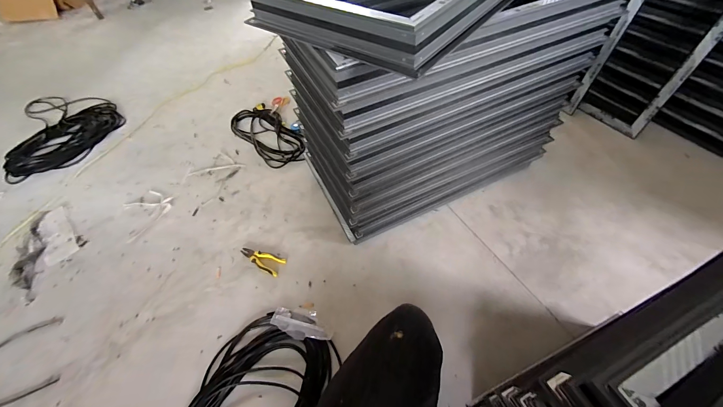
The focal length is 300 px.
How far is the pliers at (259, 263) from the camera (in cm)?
119.8
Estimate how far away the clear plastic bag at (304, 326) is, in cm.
100.3
